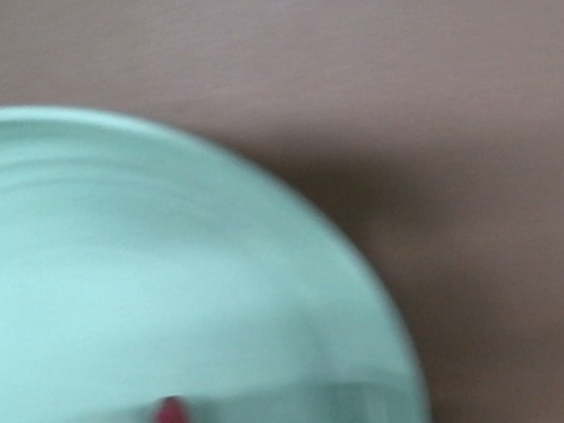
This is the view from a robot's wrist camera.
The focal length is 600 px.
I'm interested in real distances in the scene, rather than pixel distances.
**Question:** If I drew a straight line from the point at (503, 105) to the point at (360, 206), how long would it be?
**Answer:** approx. 0.051 m

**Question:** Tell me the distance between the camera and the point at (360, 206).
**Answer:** approx. 0.178 m

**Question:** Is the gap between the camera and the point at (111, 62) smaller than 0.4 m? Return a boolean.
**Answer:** true

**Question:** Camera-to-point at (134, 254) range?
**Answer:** approx. 0.174 m

